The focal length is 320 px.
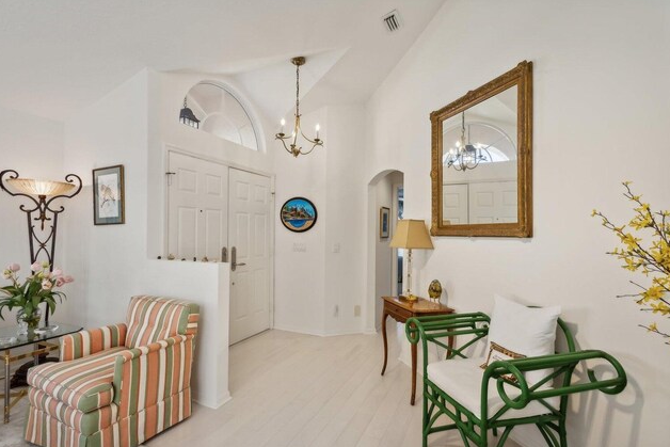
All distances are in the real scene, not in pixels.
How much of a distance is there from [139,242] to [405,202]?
8.40ft

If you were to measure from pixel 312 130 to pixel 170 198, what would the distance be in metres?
2.06

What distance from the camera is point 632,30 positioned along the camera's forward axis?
1435 millimetres

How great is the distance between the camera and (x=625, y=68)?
4.78ft

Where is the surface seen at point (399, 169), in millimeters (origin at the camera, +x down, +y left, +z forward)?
(-586, -695, 3433)

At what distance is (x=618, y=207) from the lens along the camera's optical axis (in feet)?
4.86

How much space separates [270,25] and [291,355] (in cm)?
308

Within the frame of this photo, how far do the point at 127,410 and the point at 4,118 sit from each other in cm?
288

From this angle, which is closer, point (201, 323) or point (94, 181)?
point (201, 323)

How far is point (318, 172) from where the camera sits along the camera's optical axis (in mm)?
4089

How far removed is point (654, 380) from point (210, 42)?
3504 millimetres

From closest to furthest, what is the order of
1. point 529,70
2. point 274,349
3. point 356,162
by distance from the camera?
point 529,70 < point 274,349 < point 356,162

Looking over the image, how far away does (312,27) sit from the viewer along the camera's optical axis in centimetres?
271

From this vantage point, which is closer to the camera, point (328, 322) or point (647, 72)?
point (647, 72)

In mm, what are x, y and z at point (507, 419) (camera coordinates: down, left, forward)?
(915, -804, 1483)

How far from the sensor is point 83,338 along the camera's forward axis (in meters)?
2.16

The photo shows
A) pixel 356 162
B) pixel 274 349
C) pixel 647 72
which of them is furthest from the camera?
pixel 356 162

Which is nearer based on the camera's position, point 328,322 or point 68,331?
point 68,331

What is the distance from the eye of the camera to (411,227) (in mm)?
2773

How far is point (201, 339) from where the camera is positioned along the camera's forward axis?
2430 mm

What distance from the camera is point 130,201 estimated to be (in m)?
2.85

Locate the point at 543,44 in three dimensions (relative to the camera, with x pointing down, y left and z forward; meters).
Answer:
(-1.04, -1.21, 1.85)

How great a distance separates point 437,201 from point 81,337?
9.27 ft
